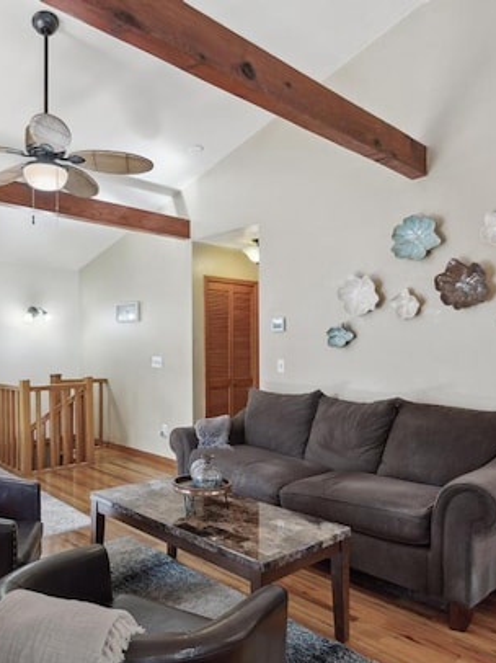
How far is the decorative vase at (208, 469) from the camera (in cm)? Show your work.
Edges: (189, 475), (222, 475)
Real span ≈ 16.8 cm
Span in the image = 222 − 189 = 33 px
Focal length ≈ 510 px
Depth = focal length × real span / span in the image = 510 × 16.8 / 33 = 259.6 cm
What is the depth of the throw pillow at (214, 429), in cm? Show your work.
Edges: (193, 426), (231, 426)
Real span ≈ 28.9 cm
Span in the image = 231 − 193 = 38 px
Depth = focal length × real span / span in the image = 510 × 28.9 / 38 = 387.9 cm
